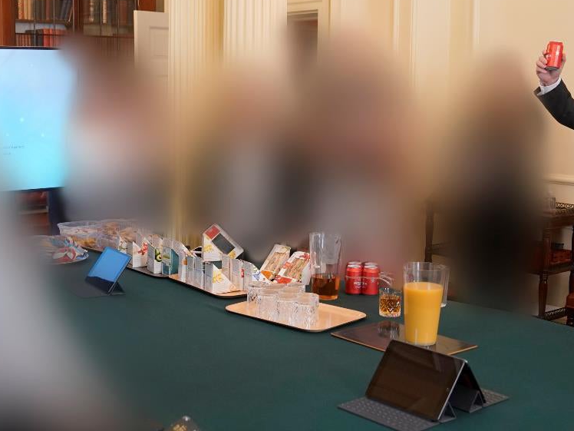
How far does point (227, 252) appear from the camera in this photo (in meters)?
2.45

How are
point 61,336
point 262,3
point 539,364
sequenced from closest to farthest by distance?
point 61,336 < point 539,364 < point 262,3

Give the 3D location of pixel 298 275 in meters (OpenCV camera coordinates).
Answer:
(0.03, 0.16, 2.19)

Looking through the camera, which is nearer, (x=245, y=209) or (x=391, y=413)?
(x=391, y=413)

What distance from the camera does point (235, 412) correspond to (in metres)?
1.46

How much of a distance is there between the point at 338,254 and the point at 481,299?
1413 millimetres

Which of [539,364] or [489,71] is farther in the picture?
[489,71]

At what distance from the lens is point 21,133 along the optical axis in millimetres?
3155

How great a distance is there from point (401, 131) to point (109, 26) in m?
4.14

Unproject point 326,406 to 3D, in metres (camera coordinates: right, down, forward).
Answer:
(0.07, 0.34, 1.49)

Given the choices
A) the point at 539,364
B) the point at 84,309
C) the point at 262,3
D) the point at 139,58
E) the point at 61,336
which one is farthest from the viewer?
the point at 139,58

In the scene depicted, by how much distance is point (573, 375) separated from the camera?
5.54 ft

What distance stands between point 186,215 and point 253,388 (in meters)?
2.78

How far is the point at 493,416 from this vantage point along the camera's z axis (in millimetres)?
1466

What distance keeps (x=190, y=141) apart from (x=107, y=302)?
2218 mm

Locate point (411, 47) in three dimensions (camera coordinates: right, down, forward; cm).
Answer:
(70, -95, 464)

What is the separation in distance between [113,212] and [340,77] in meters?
1.06

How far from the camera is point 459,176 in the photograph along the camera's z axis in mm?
3282

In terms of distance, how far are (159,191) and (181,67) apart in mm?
1149

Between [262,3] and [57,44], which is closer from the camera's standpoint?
[262,3]

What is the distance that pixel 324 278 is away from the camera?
2.19m

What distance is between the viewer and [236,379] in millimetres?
1617

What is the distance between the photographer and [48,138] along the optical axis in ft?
10.5
